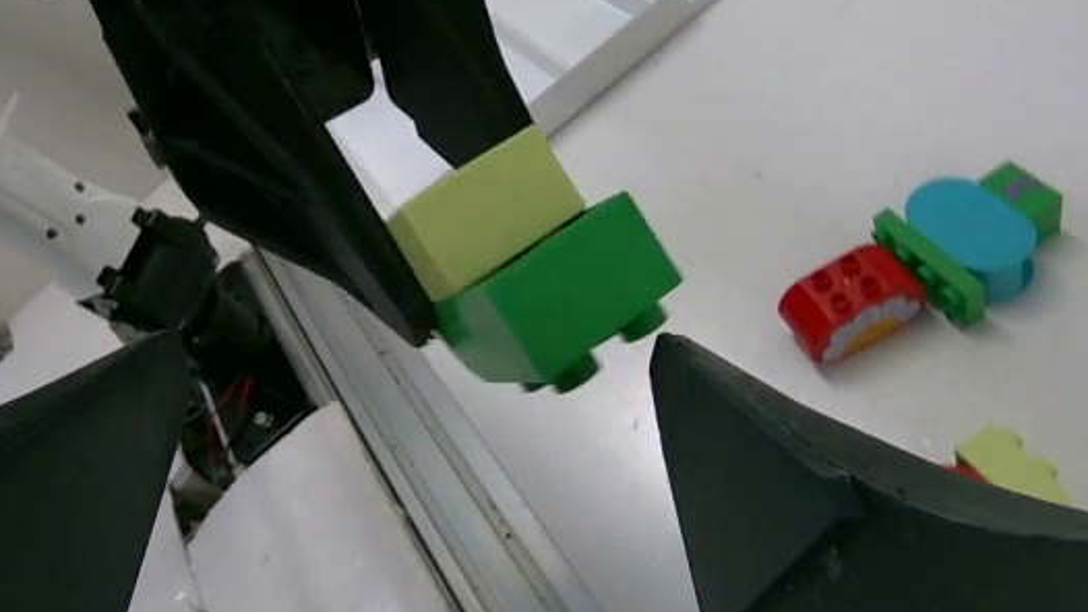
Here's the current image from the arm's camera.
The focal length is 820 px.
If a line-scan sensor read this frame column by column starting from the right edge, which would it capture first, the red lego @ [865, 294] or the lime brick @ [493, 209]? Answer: The red lego.
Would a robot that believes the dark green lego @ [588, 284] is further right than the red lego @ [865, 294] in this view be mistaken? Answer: Yes.
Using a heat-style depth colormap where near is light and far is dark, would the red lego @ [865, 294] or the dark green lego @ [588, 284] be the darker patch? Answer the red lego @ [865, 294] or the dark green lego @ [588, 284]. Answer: The red lego.
